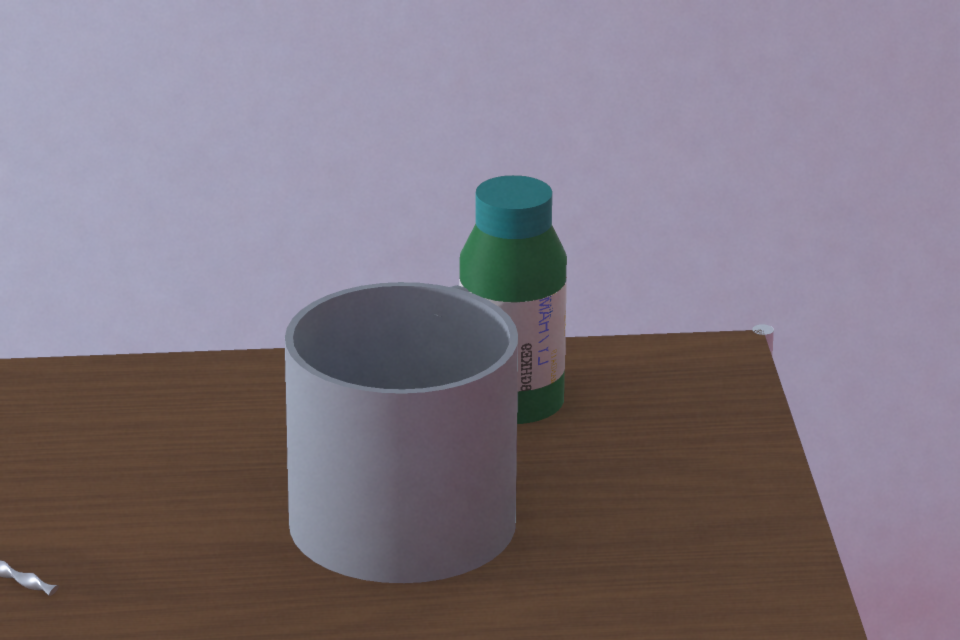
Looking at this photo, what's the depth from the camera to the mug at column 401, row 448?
1.28 m.
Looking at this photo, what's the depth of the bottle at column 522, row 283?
1.39 m.
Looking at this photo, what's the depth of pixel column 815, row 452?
2.27 m.
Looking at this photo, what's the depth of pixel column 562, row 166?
2.14 m.
